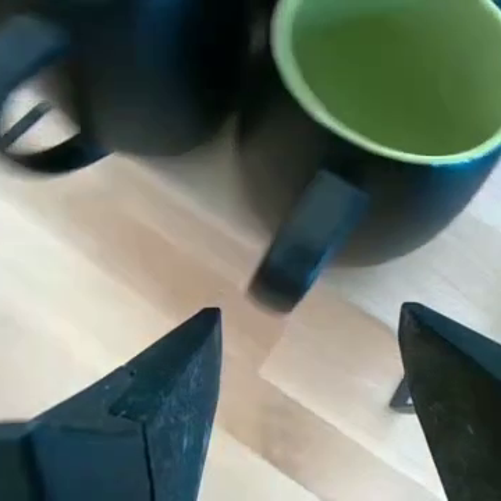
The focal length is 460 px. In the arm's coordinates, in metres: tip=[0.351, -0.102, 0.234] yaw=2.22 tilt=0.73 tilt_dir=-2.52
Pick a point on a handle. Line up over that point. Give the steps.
Handle: at (29, 43)
Where the gripper would land: (276, 395)
Gap right in the image ≈ -0.088 m
Gap up in the image ≈ 0.092 m
Image right, in the arm's axes = (cos(yaw), sin(yaw)) = (cos(2.22), sin(2.22)) = (-0.605, 0.797)
Image up, in the arm's axes = (-sin(yaw), cos(yaw)) = (-0.797, -0.605)
Move = gap right * image right + gap up * image up = -0.088 * (-0.605, 0.797) + 0.092 * (-0.797, -0.605) = (-0.020, -0.126) m
Target = tip + move = (0.351, -0.102) + (-0.020, -0.126) = (0.331, -0.228) m
Distance to move = sqrt((-0.020)^2 + (-0.126)^2) = 0.128 m
Lined up to begin with (within 0.02 m)? 0.128 >= 0.02, so no
